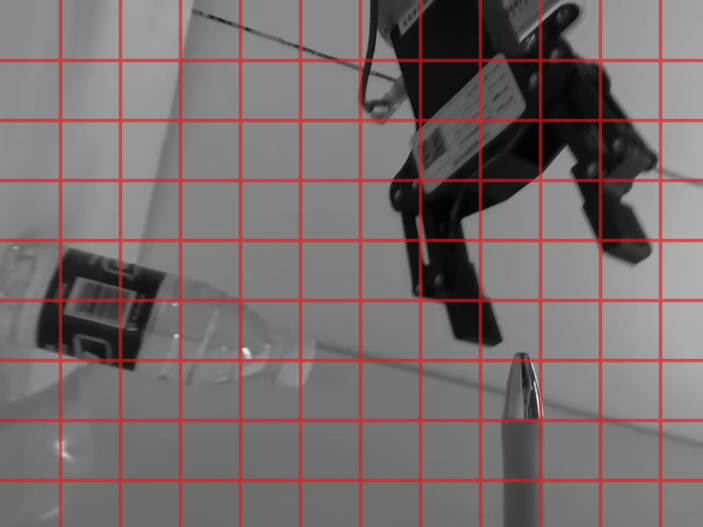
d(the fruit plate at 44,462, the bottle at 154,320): 0.15 metres
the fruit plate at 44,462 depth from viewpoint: 0.43 metres
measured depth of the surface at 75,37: 0.37 metres
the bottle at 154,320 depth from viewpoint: 0.36 metres
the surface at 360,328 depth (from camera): 0.89 metres
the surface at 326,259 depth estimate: 0.86 metres
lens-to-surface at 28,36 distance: 0.30 metres
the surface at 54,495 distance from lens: 0.45 metres
